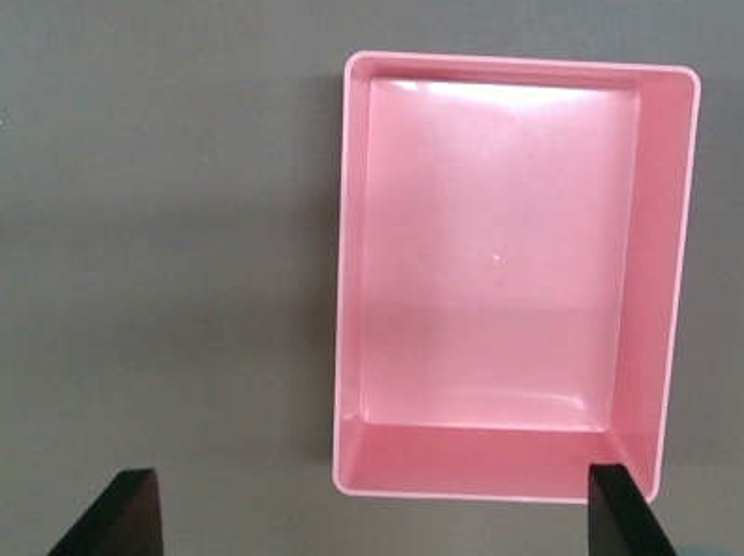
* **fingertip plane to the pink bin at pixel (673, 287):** 13.6 inches
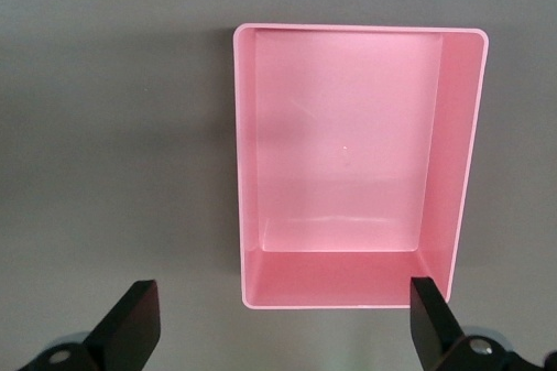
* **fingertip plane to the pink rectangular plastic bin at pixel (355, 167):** 14.9 inches
